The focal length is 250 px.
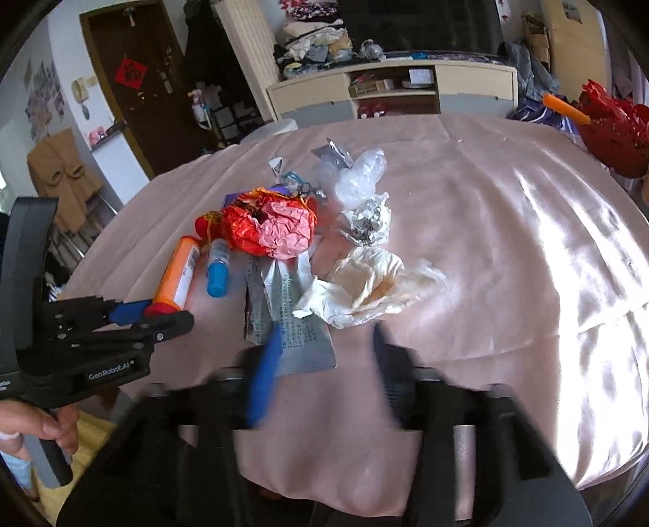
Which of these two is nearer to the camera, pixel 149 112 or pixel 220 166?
pixel 220 166

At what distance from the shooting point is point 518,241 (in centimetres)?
14.3

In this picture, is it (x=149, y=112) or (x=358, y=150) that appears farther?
(x=149, y=112)

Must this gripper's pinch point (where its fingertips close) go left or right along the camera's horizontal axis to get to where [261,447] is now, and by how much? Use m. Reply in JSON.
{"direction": "left", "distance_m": 0.034}

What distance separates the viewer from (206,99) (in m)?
1.626

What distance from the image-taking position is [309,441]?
0.330ft

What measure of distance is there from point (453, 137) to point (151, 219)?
50.1 centimetres

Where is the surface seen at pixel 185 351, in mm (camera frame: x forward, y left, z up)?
(158, 102, -62)

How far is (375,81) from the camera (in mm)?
1130

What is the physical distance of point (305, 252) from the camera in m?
0.176

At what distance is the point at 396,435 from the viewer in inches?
3.66

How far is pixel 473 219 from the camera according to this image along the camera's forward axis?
17.1 centimetres

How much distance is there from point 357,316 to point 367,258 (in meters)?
0.034

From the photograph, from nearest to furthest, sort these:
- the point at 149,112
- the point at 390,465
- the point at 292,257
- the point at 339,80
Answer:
the point at 390,465 → the point at 292,257 → the point at 339,80 → the point at 149,112

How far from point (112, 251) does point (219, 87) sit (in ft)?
6.311

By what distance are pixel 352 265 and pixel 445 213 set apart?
102mm

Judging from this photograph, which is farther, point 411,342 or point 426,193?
point 426,193

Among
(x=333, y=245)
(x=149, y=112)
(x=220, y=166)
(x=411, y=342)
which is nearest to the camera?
(x=411, y=342)

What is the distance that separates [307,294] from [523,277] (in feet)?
0.455

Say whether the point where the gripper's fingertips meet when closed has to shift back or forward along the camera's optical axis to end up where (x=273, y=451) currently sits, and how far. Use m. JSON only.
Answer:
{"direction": "back", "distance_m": 0.029}

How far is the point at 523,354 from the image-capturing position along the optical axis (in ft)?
0.314

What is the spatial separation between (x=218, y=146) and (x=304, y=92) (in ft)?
3.747

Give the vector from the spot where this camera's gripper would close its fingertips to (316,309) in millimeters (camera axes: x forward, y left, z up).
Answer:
(2, 5, 14)

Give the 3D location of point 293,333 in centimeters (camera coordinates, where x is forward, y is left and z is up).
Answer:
(13.7, 1.7, -3.8)

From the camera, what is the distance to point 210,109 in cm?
168.0

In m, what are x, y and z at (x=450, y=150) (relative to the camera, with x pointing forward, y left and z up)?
(0.256, -0.156, 0.144)

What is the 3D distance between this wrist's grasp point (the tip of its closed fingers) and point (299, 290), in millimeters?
38
